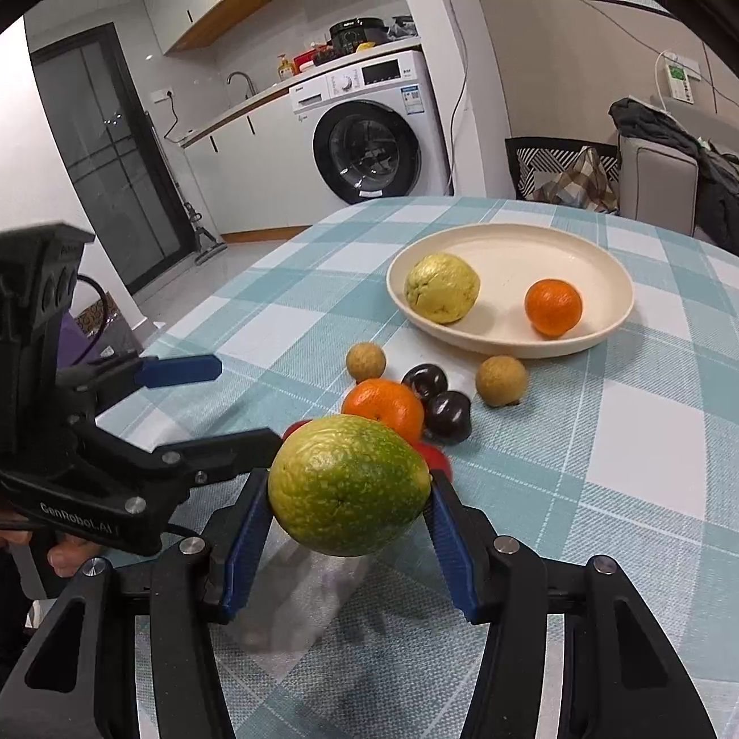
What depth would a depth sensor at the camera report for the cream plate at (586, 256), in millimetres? roughly 235 mm
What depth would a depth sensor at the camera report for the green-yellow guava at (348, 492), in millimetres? roughly 92 mm
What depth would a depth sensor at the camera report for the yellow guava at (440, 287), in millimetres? roughly 207 mm
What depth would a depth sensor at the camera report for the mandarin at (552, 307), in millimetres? roughly 182 mm
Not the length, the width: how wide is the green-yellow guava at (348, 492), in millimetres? roughly 44 mm
